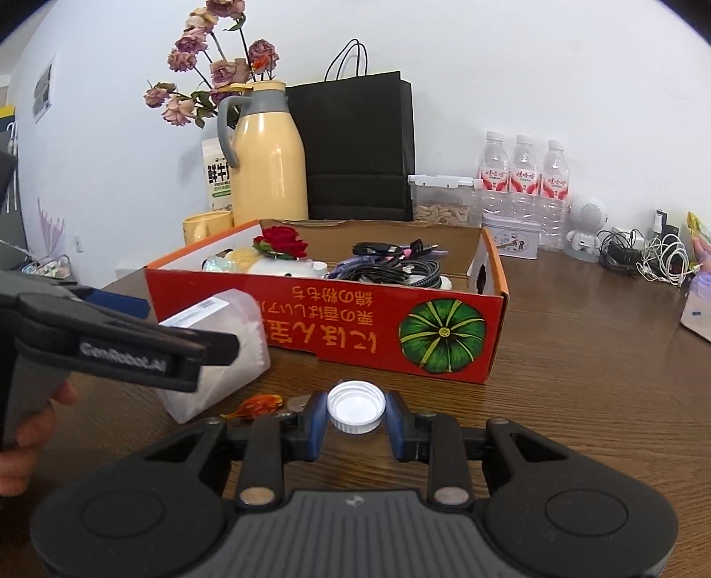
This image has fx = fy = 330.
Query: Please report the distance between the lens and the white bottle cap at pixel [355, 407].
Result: 14.3 centimetres.
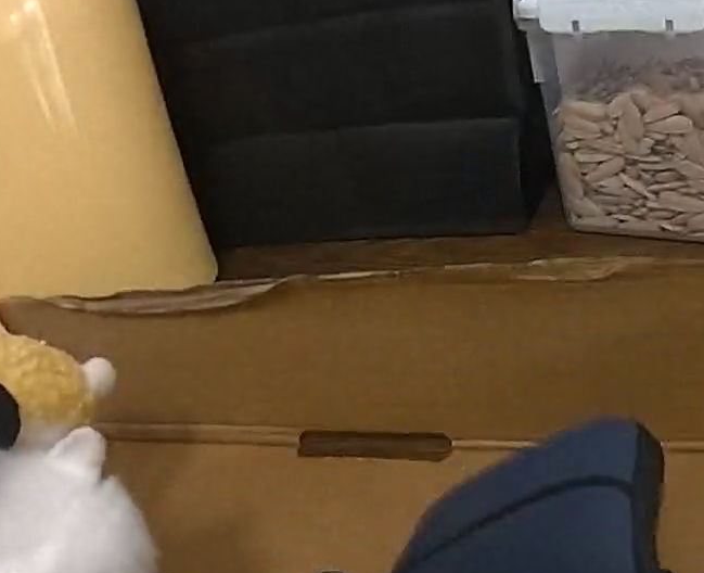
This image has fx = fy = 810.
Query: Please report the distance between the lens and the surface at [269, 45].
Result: 44.0 centimetres.
